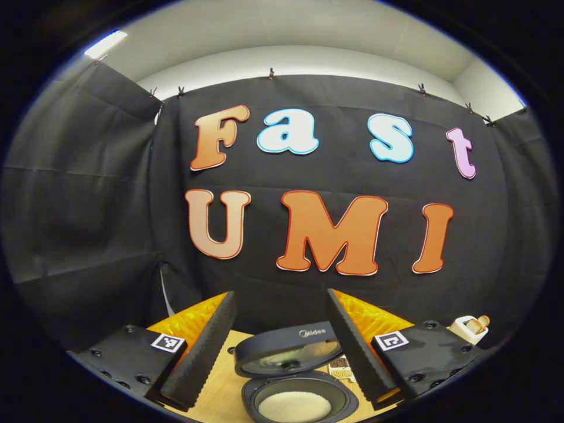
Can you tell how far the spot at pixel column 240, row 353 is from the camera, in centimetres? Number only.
19.2
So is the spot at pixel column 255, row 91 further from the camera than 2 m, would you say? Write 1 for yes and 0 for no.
0
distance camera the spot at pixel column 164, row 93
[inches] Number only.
31.4
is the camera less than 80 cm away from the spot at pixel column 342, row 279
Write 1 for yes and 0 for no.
1
